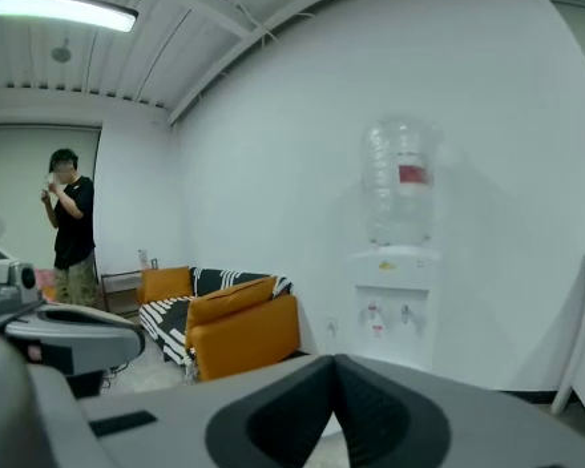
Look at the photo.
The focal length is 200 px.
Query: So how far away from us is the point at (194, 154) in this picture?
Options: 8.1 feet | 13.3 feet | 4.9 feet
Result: 8.1 feet
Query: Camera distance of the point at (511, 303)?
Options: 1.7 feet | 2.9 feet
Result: 1.7 feet
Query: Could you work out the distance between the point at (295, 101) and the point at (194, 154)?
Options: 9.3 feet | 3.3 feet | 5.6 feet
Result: 5.6 feet
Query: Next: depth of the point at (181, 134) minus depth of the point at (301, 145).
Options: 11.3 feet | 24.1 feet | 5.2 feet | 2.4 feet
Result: 5.2 feet
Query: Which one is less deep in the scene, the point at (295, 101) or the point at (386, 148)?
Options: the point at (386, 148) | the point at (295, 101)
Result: the point at (386, 148)
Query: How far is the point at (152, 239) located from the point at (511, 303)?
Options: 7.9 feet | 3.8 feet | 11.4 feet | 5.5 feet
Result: 11.4 feet
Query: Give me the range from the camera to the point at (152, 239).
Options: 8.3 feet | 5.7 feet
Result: 8.3 feet
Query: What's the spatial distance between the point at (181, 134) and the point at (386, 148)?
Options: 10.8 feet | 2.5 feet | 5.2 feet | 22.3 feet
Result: 10.8 feet
